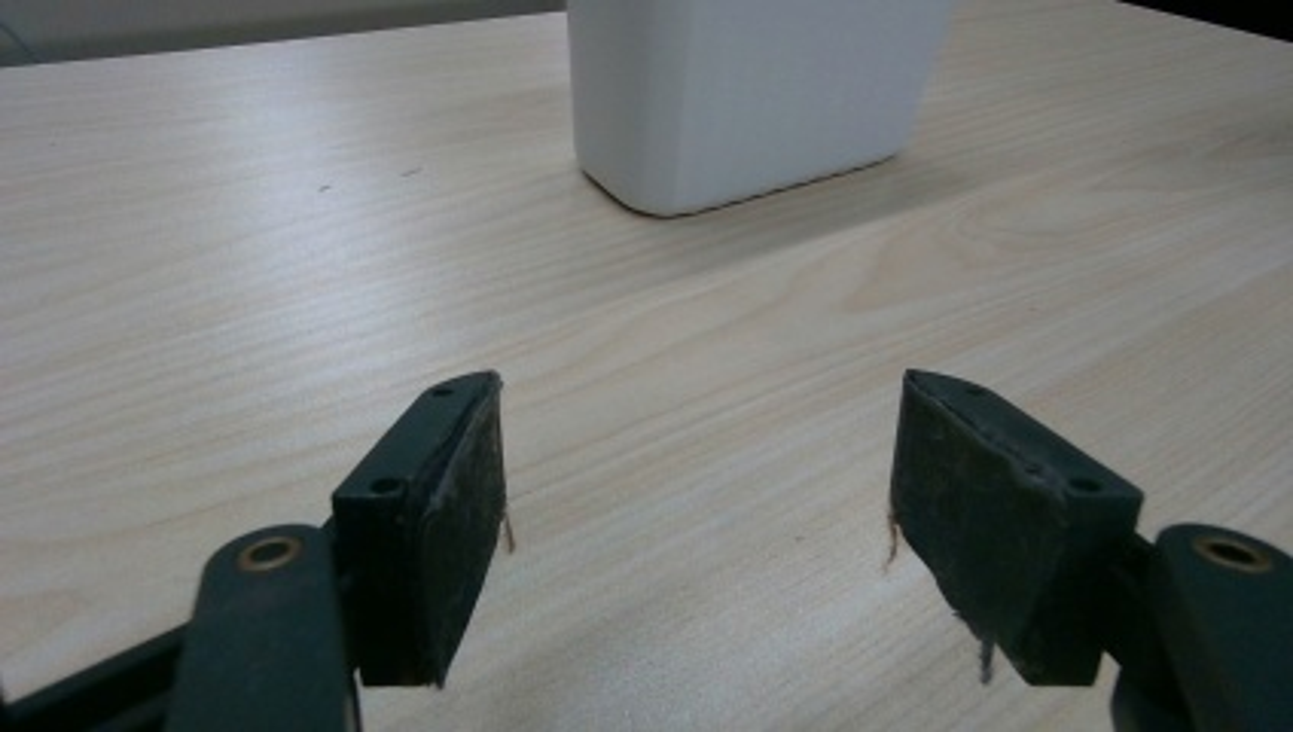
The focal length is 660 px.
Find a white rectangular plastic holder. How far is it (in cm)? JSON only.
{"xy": [748, 99], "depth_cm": 22.5}
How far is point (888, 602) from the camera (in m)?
0.13
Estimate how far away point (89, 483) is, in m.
0.15
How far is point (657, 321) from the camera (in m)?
0.20
